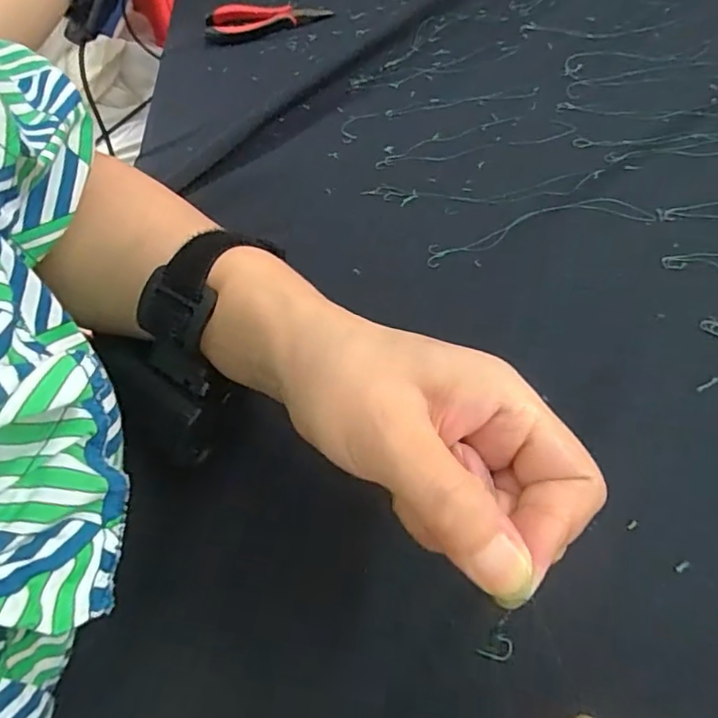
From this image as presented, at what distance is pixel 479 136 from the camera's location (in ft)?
1.274

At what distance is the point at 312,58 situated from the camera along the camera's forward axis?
0.460 meters

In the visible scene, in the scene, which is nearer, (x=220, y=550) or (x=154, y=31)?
(x=220, y=550)

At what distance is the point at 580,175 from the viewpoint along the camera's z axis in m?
0.359

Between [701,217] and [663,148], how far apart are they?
0.215 ft

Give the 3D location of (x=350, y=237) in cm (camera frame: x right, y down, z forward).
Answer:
(-0.5, -8.2, 35.5)

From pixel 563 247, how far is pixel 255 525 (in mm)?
235

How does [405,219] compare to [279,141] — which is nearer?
[405,219]

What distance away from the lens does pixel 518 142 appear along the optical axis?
385 millimetres

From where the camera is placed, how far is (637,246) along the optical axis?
0.324m

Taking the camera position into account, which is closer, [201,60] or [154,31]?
[201,60]

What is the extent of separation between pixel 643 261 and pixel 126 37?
2.834ft

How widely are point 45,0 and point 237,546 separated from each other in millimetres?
535

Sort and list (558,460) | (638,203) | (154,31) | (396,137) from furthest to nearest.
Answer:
1. (154,31)
2. (396,137)
3. (638,203)
4. (558,460)

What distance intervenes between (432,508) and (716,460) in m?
0.183

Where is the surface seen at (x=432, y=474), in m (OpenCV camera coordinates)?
(0.021, 0.031, 0.160)

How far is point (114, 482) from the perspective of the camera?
179 mm

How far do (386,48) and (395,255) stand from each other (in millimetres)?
236

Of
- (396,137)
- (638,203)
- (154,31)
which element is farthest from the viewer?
(154,31)

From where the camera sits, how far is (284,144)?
1.321ft

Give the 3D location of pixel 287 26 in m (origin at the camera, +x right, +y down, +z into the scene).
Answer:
(-0.068, -0.315, 0.479)

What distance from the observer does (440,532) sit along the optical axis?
15.8cm

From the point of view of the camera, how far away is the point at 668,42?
0.423 m
